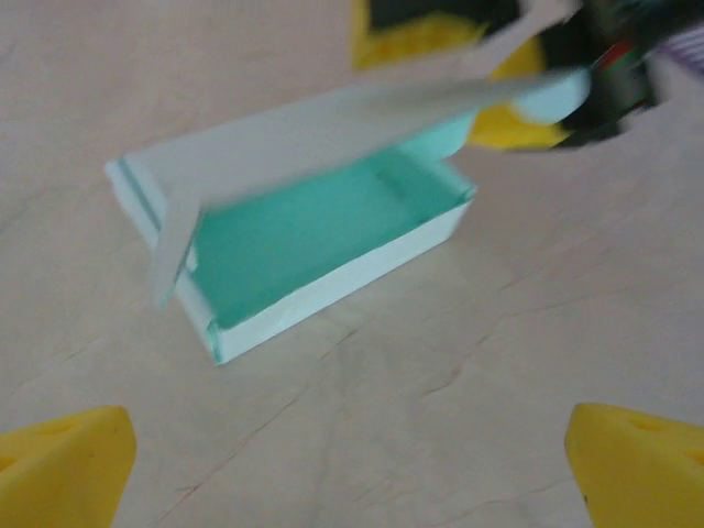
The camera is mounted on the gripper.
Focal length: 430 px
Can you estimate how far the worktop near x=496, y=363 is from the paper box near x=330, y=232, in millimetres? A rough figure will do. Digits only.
113
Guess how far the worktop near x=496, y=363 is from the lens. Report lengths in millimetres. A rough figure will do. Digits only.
217
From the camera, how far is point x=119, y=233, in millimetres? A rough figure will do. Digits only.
228
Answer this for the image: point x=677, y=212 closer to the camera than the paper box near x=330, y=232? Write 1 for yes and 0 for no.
0
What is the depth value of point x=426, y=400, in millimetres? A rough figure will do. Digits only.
200
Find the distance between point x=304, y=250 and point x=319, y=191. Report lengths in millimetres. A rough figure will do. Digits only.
45
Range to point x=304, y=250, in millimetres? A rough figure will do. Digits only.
238
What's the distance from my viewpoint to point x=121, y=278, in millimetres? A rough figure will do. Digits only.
213
